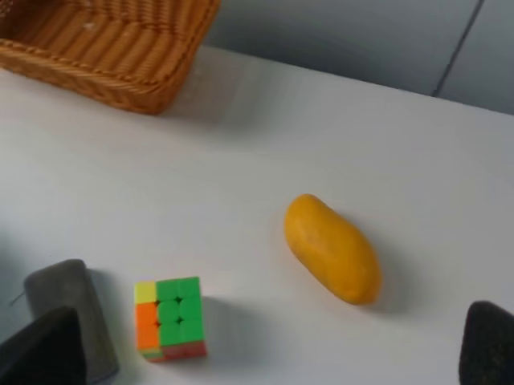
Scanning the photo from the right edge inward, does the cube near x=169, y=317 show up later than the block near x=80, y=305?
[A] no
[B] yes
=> [A]
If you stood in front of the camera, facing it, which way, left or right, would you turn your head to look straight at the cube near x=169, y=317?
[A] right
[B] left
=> [A]
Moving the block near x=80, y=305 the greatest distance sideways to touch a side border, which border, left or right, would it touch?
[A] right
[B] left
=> [A]
